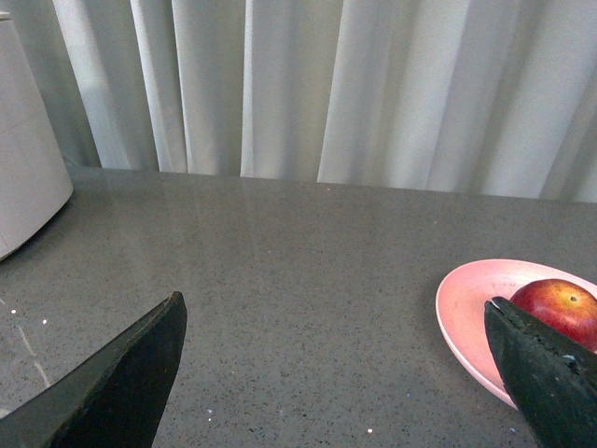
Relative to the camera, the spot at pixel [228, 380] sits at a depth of 35.5 centimetres.
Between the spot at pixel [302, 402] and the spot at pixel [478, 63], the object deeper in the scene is the spot at pixel [478, 63].
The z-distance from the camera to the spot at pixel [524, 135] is 63.7 centimetres.
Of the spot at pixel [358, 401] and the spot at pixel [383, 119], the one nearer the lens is the spot at pixel [358, 401].
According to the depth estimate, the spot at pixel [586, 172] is 67.3 centimetres from the camera.
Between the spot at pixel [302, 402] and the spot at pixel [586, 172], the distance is 67.5 centimetres.
